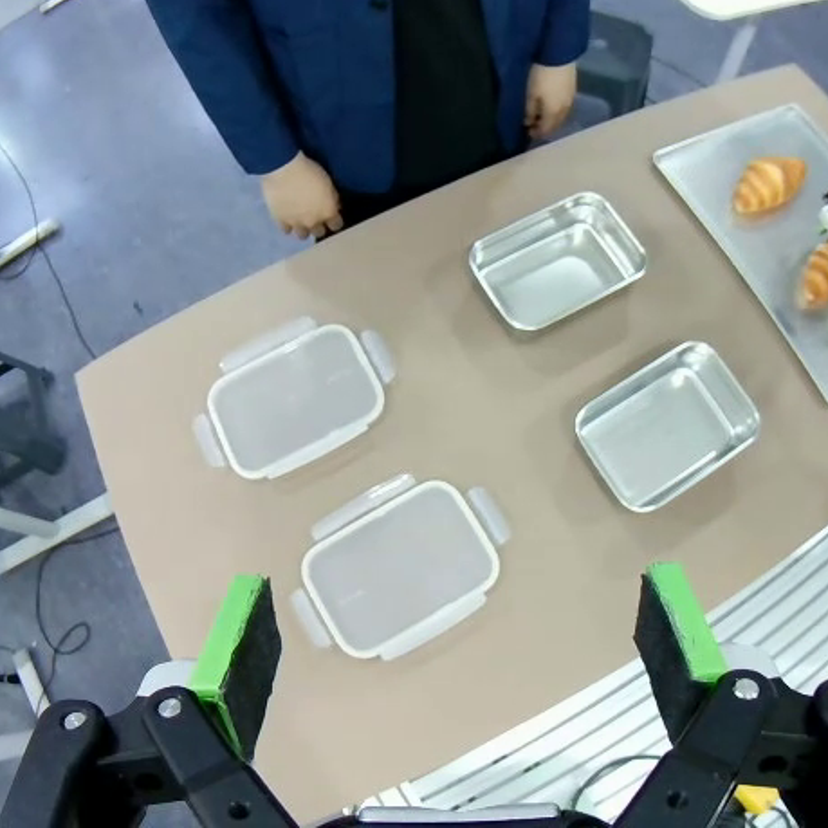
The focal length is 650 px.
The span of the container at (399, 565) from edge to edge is 16.6 cm.
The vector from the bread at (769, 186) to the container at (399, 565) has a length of 65.9 cm.
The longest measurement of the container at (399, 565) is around 24.0 cm.
